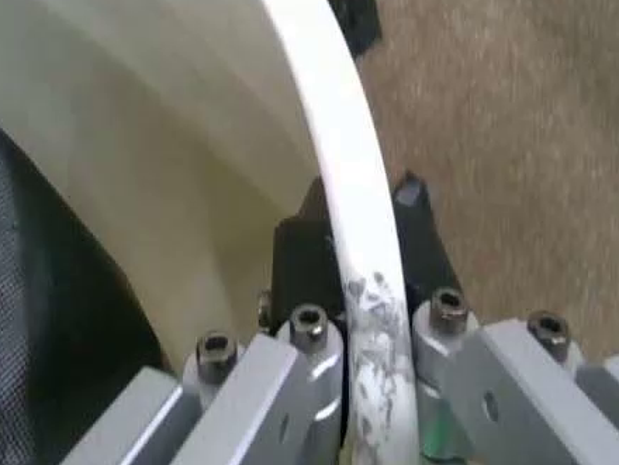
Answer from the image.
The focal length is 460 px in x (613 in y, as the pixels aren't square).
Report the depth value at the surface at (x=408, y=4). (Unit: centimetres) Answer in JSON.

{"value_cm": 41.1}

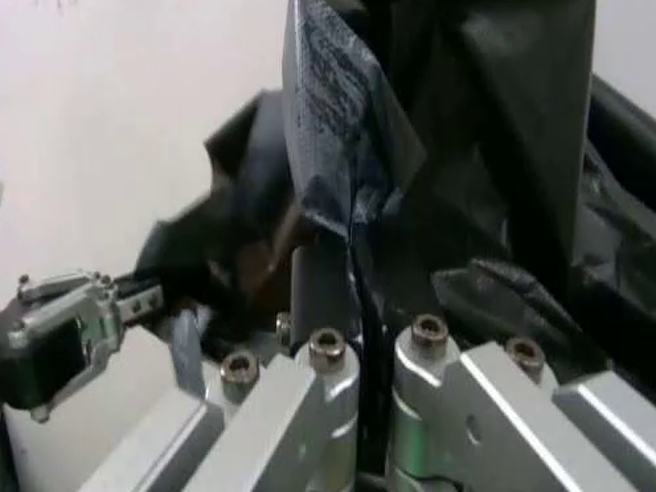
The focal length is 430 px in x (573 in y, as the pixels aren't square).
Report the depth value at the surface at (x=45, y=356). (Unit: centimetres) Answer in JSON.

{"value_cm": 20.5}

